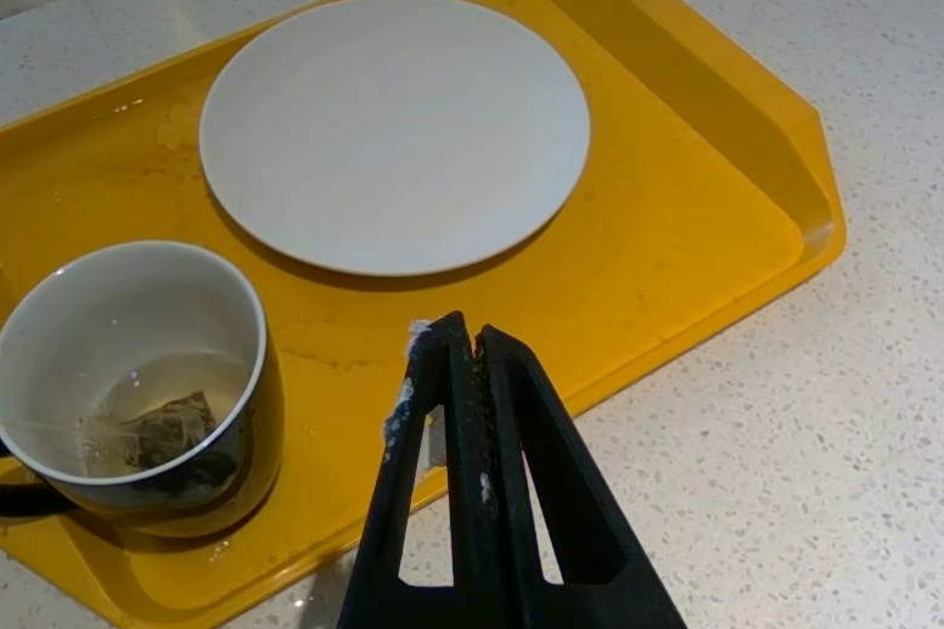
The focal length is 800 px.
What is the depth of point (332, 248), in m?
0.381
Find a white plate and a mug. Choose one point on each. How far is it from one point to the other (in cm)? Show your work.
White plate: at (394, 128), depth ≈ 42.6 cm
Mug: at (151, 302), depth ≈ 29.2 cm
Gap in the image plane ≈ 13.7 cm
Depth gap = 42.6 - 29.2 = 13.4 cm
Straight-line distance = sqrt(gap in the image plane^2 + depth gap^2) = sqrt(13.7^2 + 13.4^2) = 19.2 cm
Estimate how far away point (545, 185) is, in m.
0.399
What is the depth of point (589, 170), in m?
0.422
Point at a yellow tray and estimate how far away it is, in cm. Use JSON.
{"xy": [697, 225], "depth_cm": 40.3}
